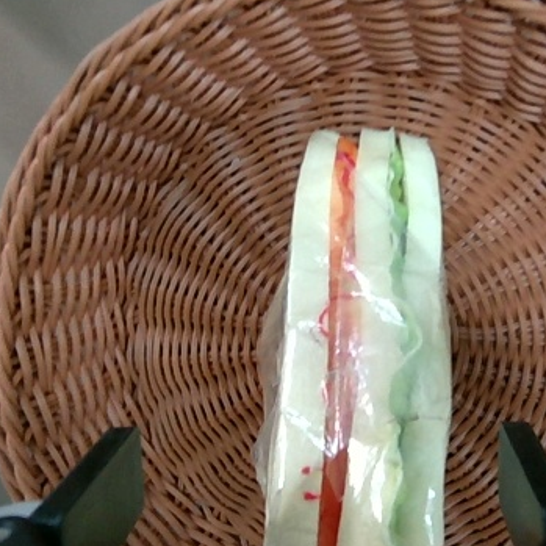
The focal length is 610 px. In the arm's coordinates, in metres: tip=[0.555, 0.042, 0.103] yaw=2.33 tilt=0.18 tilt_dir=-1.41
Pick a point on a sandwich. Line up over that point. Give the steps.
Sandwich: pixel (362, 374)
Going straight down, the gripper lands at: (316, 405)
Gap right in the picture ~ 0.012 m
Gap up in the picture ~ 0.007 m
Picture right, in the arm's axes = (cos(yaw), sin(yaw)) = (cos(2.33), sin(2.33)) = (-0.688, 0.725)
Picture up, in the arm's axes = (-sin(yaw), cos(yaw)) = (-0.725, -0.688)
Move = gap right * picture right + gap up * picture up = 0.012 * (-0.688, 0.725) + 0.007 * (-0.725, -0.688) = (-0.013, 0.004) m
Target = tip + move = (0.555, 0.042) + (-0.013, 0.004) = (0.542, 0.046) m
Length of the move = sqrt((-0.013)**2 + 0.004**2) = 0.014 m
Already lined up (within 0.02 m)? 0.014 < 0.02, so yes
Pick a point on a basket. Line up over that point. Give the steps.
Basket: pixel (140, 233)
Going straight down, the gripper lands at: (316, 405)
Gap right in the picture ~ -0.103 m
Gap up in the picture ~ 0.036 m
Picture right, in the arm's axes = (cos(yaw), sin(yaw)) = (cos(2.33), sin(2.33)) = (-0.688, 0.725)
Picture up, in the arm's axes = (-sin(yaw), cos(yaw)) = (-0.725, -0.688)
Move = gap right * picture right + gap up * picture up = -0.103 * (-0.688, 0.725) + 0.036 * (-0.725, -0.688) = (0.045, -0.099) m
Target = tip + move = (0.555, 0.042) + (0.045, -0.099) = (0.600, -0.057) m
Length of the move = sqrt(0.045**2 + (-0.099)**2) = 0.109 m
Already lined up (within 0.02 m)? 0.109 >= 0.02, so no
